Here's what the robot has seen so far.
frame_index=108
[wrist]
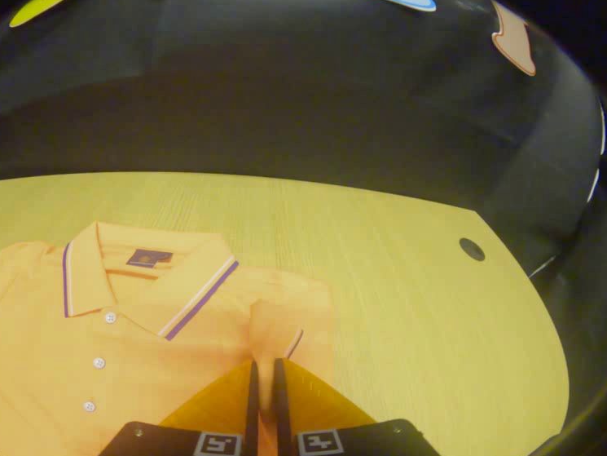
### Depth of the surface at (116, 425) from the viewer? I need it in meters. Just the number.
0.083

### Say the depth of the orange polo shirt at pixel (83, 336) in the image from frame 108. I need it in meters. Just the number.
0.125

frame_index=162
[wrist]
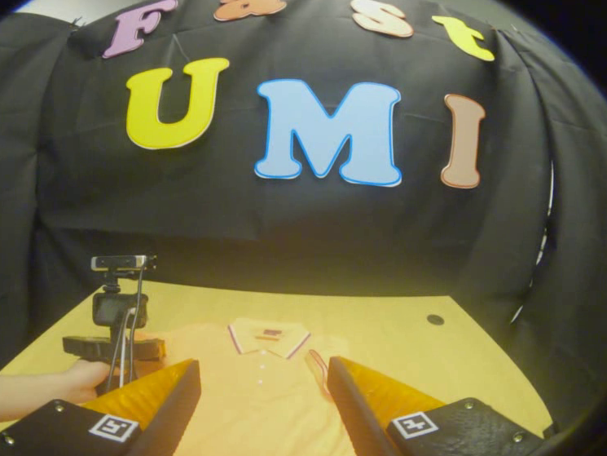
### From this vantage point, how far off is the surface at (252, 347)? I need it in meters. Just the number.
0.453

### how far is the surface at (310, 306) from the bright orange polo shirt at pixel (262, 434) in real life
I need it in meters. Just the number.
0.412

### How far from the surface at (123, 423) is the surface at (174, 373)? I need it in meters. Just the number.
0.062

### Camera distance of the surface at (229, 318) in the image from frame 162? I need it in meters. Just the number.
0.551

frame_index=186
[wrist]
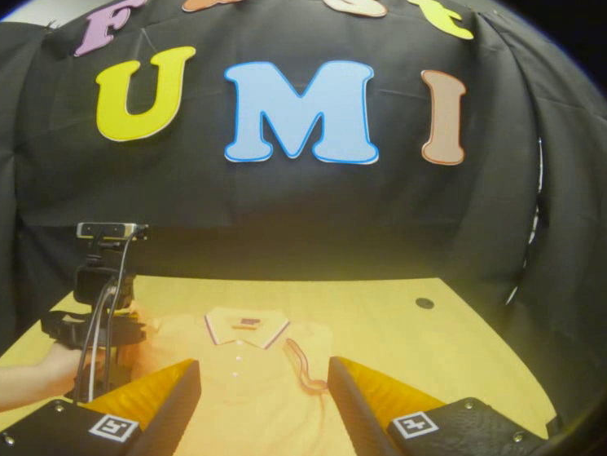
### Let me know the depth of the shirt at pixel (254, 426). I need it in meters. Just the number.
0.254

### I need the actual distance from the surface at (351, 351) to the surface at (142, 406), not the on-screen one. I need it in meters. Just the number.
0.436

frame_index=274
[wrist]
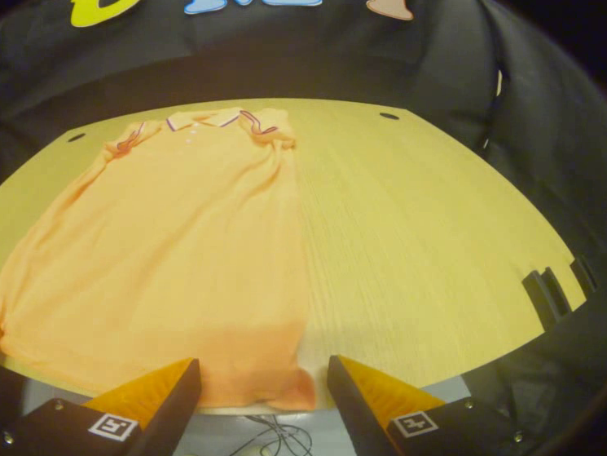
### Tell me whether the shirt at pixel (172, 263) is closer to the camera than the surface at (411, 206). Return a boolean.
true

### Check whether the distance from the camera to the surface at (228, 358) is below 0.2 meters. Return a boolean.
true

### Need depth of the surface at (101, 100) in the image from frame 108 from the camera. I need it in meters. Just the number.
0.234

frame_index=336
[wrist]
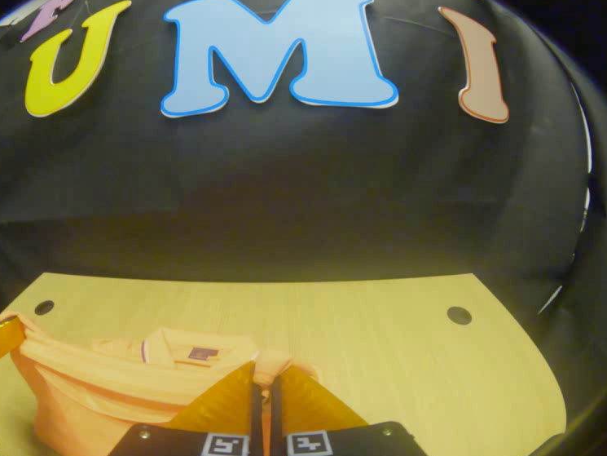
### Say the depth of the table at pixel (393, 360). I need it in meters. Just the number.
0.313

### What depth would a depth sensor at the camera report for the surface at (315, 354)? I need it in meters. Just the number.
0.326

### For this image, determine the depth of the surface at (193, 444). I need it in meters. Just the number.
0.046

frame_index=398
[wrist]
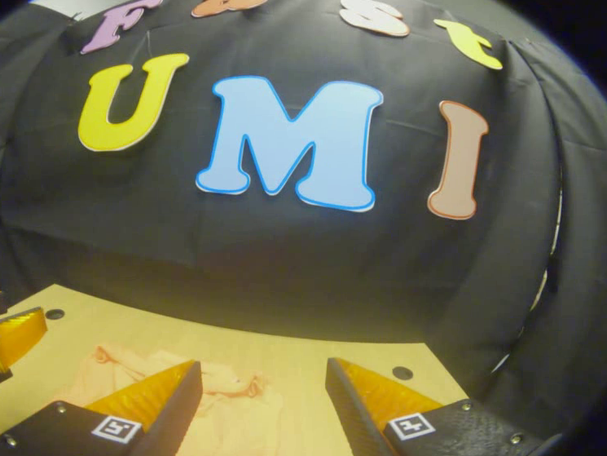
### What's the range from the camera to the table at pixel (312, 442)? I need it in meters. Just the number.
0.262

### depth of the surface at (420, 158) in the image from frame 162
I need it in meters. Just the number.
0.609

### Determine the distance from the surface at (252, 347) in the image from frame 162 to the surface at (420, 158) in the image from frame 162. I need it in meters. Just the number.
0.637

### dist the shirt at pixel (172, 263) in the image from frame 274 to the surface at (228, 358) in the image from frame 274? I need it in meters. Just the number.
0.103

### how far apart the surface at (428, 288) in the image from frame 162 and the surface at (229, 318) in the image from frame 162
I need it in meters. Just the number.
0.605

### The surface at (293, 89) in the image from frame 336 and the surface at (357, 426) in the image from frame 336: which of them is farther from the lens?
surface at (293, 89) in the image from frame 336

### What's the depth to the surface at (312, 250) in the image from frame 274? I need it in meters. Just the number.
0.225

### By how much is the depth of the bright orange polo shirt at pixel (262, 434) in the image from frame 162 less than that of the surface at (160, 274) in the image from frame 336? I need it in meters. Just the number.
0.200

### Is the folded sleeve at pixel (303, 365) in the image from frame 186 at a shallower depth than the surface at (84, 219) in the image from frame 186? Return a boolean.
true

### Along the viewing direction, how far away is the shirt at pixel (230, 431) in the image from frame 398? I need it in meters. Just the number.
0.256

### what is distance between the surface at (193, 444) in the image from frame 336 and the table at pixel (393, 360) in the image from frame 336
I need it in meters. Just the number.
0.342

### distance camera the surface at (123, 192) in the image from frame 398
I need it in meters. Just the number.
0.480

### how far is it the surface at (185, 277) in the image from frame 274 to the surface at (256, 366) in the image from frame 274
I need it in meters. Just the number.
0.097

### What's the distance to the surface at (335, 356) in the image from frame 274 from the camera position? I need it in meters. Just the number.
0.139

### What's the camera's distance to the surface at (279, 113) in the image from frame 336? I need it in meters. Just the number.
0.348

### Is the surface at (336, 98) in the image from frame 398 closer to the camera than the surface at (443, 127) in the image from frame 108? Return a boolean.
false

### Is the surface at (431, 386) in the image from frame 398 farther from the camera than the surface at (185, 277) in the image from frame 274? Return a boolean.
true

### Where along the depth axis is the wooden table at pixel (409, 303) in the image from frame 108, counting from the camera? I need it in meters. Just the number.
0.237

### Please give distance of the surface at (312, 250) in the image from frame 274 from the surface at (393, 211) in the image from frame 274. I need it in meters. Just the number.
0.118

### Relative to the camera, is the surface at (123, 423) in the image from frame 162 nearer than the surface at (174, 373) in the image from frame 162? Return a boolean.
true

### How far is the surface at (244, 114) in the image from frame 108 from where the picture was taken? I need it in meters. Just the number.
0.305

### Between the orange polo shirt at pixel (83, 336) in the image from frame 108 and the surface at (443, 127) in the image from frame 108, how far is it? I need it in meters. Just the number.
0.525

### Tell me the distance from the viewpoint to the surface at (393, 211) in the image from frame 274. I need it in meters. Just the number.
0.282

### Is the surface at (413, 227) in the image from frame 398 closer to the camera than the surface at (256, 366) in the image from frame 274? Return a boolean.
false

